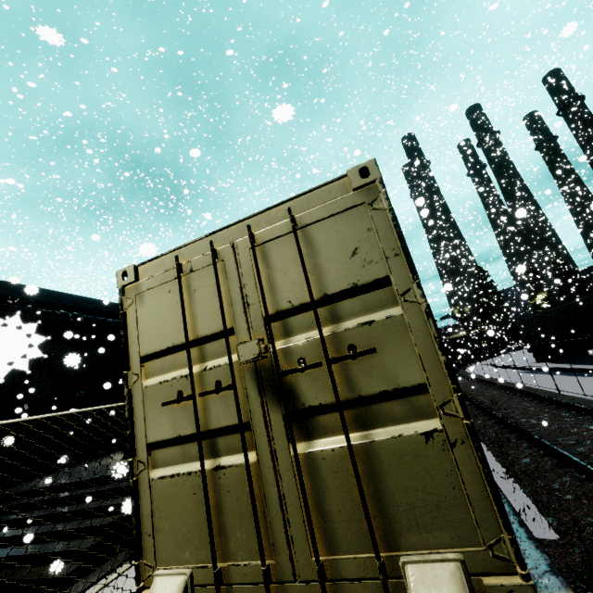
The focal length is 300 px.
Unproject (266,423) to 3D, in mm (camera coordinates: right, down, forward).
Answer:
(-213, 900, 2096)

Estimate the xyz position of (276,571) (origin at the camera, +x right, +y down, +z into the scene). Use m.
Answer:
(-0.13, 1.75, 1.88)

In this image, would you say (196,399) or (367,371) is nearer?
(367,371)

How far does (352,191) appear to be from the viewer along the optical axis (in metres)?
2.22

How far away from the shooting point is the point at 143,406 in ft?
8.18

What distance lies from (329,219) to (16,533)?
1207cm

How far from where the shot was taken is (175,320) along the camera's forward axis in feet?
8.42

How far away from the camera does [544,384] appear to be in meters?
16.7

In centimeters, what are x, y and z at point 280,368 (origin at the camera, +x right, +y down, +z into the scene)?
(-12, 52, 215)

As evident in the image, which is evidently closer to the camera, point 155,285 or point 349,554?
point 349,554

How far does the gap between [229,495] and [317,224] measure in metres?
2.07

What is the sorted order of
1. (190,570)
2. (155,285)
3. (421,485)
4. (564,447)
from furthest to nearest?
(564,447) > (155,285) > (190,570) > (421,485)

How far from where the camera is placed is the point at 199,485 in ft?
7.20

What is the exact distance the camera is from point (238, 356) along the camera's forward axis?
2215 millimetres

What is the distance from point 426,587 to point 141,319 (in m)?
2.70

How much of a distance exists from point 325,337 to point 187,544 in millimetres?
1795

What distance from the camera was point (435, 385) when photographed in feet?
5.83

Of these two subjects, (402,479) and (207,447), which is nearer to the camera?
(402,479)

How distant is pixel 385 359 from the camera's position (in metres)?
1.91

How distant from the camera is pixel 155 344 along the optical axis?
2.59 meters

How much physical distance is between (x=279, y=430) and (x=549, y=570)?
165 cm

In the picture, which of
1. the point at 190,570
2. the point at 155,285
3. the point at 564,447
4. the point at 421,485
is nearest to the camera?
the point at 421,485

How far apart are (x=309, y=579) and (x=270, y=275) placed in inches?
78.1
